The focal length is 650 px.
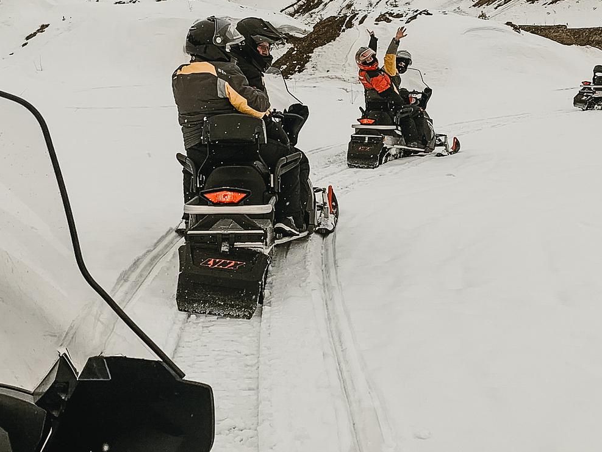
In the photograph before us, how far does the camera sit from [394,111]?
833cm

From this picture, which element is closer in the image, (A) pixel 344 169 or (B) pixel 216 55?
(B) pixel 216 55

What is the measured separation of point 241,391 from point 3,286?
177 centimetres

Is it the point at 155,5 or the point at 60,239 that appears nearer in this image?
the point at 60,239

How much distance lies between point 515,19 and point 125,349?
26746mm

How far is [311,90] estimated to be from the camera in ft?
50.9

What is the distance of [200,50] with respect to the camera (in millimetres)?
4520

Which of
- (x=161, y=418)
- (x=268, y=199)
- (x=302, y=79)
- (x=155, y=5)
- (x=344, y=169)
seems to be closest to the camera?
(x=161, y=418)

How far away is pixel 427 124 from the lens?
342 inches

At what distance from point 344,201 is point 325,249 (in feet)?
5.13

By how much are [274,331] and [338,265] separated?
1.20 m

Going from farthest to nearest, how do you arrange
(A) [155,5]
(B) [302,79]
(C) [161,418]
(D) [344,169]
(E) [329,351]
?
(A) [155,5]
(B) [302,79]
(D) [344,169]
(E) [329,351]
(C) [161,418]

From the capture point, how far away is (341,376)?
130 inches

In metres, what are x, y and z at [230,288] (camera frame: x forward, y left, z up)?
(4.00, 0.42, -0.37)

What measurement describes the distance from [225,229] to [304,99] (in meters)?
10.3

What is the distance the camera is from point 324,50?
1806 centimetres

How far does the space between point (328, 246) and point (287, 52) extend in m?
14.7

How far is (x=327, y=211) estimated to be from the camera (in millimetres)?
5458

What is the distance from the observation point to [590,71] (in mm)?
17403

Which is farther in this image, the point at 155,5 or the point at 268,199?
the point at 155,5

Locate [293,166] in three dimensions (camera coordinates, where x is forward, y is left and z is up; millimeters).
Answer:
(4895, 57, 454)

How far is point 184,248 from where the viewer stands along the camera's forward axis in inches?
170

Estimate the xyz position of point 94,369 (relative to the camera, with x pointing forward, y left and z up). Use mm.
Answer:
(1495, 448, -309)
